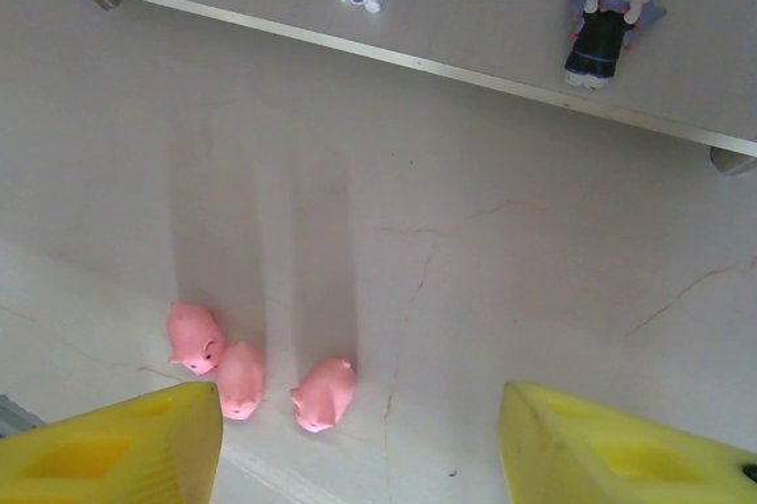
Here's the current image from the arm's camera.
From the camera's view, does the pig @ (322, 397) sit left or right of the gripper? left
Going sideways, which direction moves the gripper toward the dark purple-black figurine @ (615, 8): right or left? right
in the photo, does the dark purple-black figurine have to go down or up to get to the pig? down
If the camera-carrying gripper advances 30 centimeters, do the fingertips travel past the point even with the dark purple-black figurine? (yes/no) Yes
